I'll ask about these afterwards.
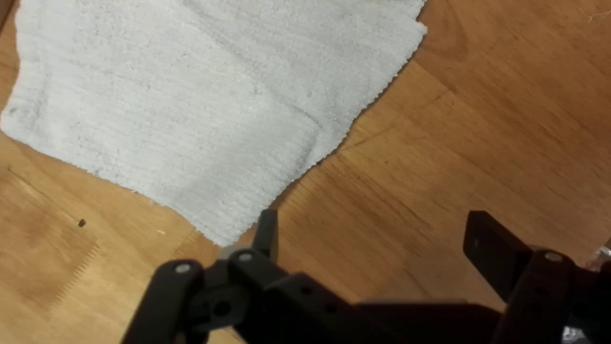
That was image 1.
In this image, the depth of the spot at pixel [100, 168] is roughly 9.5 in.
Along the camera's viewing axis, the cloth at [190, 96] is 9.3 in out.
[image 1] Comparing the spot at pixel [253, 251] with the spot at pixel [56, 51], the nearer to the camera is the spot at pixel [253, 251].
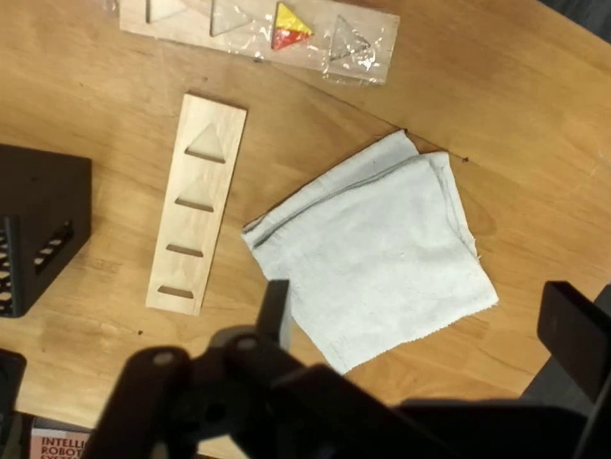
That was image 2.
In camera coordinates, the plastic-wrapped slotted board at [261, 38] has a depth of 14.8 in.
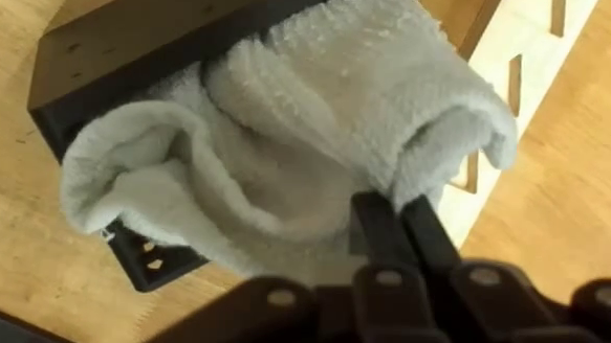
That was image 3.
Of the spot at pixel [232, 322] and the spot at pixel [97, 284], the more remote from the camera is the spot at pixel [97, 284].
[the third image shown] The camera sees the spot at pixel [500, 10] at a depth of 16.0 in.
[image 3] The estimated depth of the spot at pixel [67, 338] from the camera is 16.4 in.
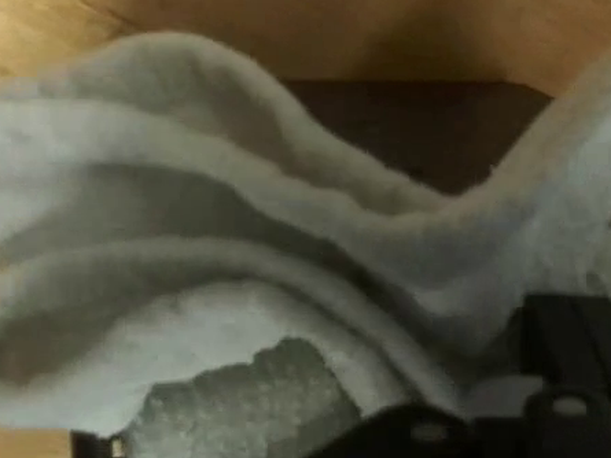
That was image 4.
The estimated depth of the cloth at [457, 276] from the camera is 6.7 in.
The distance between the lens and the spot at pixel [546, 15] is 12.5 in.
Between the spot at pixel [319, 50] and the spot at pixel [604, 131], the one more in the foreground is the spot at pixel [604, 131].
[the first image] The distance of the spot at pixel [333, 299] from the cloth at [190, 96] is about 7.5 in.
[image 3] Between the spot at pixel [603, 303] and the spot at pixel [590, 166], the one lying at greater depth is the spot at pixel [590, 166].
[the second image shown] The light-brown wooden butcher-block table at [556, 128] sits 17.1 in from the camera.
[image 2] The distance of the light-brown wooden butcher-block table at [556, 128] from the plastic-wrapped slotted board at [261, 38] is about 11.3 in.
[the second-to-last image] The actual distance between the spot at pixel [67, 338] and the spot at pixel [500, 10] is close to 11.5 in.
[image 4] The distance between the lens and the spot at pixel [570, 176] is 6.4 in.
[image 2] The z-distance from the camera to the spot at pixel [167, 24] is 14.5 in.
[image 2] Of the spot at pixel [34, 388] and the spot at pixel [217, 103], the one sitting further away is the spot at pixel [34, 388].
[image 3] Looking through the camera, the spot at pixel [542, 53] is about 16.6 in away.
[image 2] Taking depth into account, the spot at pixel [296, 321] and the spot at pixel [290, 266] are 2.7 in apart.
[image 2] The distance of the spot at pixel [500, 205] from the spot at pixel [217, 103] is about 11.5 in.
